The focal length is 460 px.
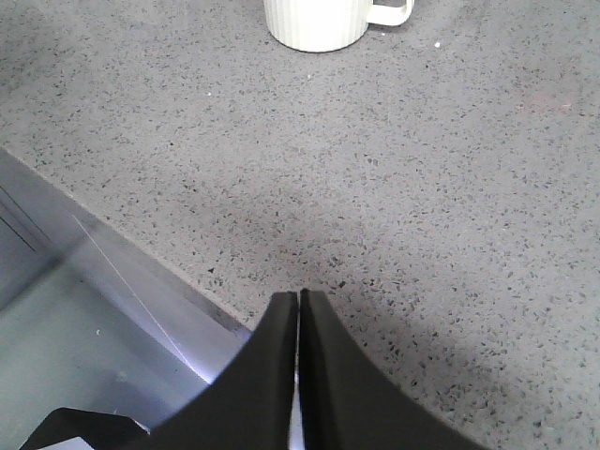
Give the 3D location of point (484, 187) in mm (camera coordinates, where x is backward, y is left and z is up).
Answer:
(-259, -105, 15)

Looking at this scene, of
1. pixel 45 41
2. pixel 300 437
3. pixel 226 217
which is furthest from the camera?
pixel 45 41

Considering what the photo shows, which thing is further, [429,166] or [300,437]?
[429,166]

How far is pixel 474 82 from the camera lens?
30.6 cm

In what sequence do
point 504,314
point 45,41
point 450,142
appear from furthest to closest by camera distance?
point 45,41, point 450,142, point 504,314

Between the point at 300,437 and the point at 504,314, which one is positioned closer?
the point at 300,437

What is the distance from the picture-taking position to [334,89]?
30.6cm

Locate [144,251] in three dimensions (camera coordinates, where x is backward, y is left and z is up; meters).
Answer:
(-0.245, 0.081, -0.020)

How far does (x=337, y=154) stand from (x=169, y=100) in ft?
0.388

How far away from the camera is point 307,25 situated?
0.308 metres

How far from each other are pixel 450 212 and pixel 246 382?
0.201 metres

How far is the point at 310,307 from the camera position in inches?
4.05

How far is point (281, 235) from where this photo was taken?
0.246 meters

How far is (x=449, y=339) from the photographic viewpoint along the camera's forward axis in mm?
213

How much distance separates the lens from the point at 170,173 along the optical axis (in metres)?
0.272

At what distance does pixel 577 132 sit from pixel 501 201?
0.075 meters

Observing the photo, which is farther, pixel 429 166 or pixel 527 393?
pixel 429 166

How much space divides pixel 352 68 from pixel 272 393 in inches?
11.04

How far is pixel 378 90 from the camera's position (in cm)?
30.5

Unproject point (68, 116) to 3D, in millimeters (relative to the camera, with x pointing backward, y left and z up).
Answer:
(-299, 147, 63)

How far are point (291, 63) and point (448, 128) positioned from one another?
0.381 feet

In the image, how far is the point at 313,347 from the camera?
0.087 meters

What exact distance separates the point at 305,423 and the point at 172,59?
11.26 inches
